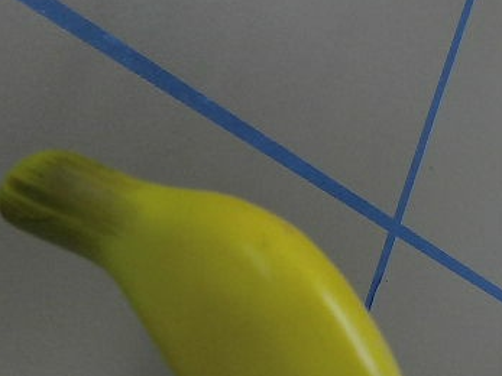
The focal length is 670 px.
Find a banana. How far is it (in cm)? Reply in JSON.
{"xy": [284, 366], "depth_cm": 12.6}
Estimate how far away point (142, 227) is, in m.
0.147
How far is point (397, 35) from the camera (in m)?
0.487
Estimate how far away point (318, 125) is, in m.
0.437
